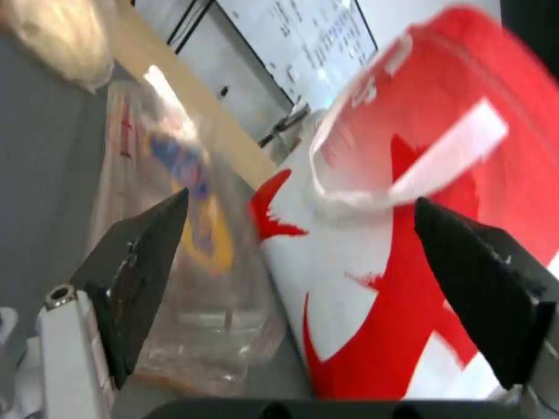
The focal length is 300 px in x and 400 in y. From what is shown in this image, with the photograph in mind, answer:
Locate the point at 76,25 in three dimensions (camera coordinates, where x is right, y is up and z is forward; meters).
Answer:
(-0.168, 0.115, 0.240)

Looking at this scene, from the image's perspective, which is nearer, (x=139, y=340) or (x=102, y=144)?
(x=139, y=340)

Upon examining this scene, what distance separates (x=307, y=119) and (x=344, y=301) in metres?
2.194

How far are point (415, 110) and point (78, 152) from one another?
0.884ft

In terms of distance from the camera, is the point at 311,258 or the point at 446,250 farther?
the point at 311,258

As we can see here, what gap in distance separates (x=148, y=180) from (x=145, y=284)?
0.622 ft

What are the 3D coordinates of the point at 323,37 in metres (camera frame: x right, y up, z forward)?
(0.446, 1.318, 2.993)

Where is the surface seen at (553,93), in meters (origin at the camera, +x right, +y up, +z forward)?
(0.195, 0.062, 0.209)

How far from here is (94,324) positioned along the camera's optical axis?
0.071m

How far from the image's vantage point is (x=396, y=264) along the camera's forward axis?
0.248 m

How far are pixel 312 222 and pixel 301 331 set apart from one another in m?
0.087

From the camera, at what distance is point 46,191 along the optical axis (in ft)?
0.585

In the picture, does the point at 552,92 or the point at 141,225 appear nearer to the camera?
the point at 141,225

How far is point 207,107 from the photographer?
590 millimetres

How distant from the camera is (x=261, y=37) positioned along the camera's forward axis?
108.04 inches

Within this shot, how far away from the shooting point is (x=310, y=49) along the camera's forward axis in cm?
302.5

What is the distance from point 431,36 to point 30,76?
1.054 feet

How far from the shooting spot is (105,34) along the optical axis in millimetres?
266

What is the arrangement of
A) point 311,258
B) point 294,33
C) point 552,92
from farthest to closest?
point 294,33 → point 311,258 → point 552,92

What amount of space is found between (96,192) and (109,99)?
11.2cm

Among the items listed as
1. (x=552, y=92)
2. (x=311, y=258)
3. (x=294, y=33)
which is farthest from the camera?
(x=294, y=33)

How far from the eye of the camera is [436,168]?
21.7cm

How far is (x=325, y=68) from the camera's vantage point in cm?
319.6
